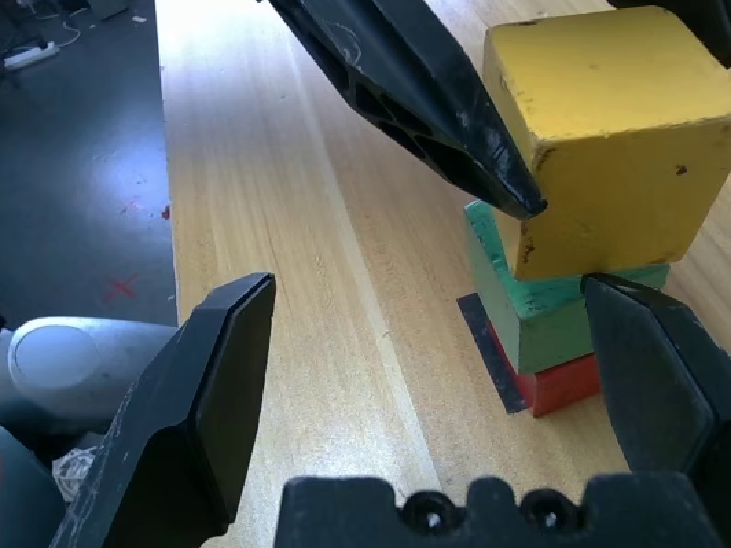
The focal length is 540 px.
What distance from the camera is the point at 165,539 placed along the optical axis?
79 mm

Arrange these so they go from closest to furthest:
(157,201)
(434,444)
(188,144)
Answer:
(434,444)
(188,144)
(157,201)

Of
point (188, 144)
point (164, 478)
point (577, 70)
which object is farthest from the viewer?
point (188, 144)

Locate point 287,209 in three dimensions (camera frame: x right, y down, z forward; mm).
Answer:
(-41, -34, 284)

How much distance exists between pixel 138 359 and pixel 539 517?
0.447 metres

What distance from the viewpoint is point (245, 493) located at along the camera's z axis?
20.3 cm

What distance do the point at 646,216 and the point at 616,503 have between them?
6.6 cm

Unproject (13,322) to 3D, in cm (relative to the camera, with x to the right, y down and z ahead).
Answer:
(-91.8, 12.5, 140.1)

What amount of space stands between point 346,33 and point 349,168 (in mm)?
198

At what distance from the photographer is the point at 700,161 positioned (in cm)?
9.6

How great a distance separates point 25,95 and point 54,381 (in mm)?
2113

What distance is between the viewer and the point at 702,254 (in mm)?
220

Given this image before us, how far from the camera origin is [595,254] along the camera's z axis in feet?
0.385

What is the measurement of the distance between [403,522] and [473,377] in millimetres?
157

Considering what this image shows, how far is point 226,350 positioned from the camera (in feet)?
0.315

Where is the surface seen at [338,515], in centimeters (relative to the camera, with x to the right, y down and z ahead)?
(-0.3, 2.8, 6.2)

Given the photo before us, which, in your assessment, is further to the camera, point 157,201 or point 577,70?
point 157,201

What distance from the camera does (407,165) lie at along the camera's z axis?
28.6 centimetres

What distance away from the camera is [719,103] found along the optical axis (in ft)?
0.300

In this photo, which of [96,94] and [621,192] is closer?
[621,192]

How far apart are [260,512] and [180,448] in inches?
5.18

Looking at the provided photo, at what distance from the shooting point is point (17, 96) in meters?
2.079

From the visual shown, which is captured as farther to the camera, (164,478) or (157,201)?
(157,201)
